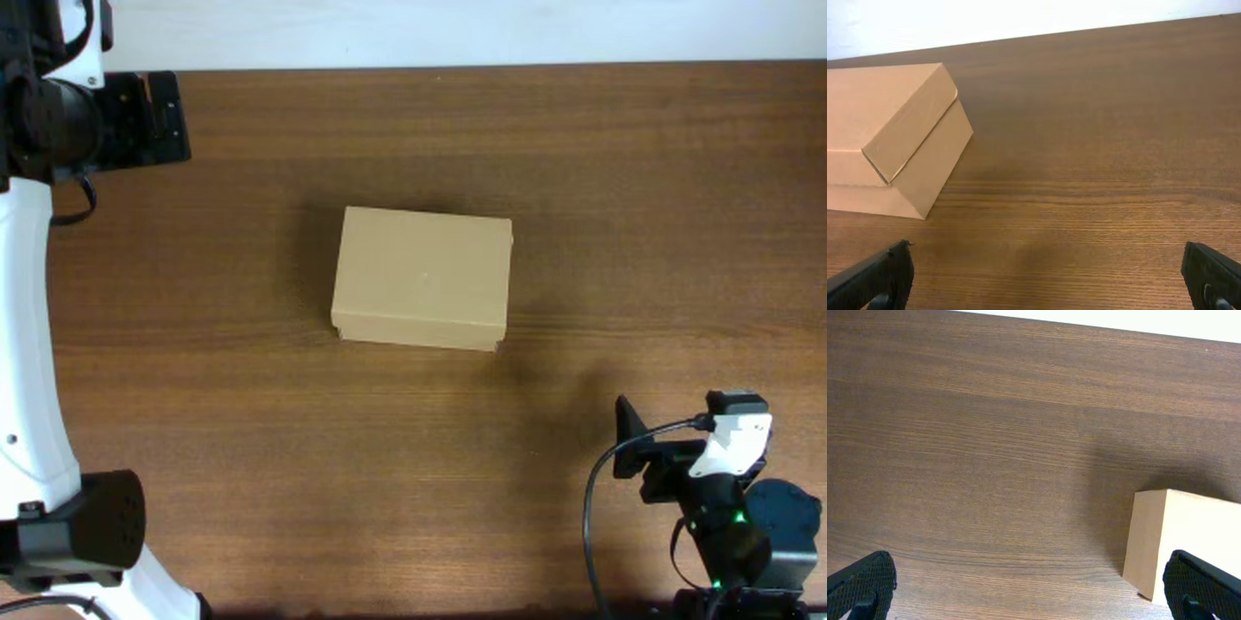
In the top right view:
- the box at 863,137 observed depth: 227 mm
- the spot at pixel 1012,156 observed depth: 328 mm
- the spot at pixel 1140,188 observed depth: 262 mm
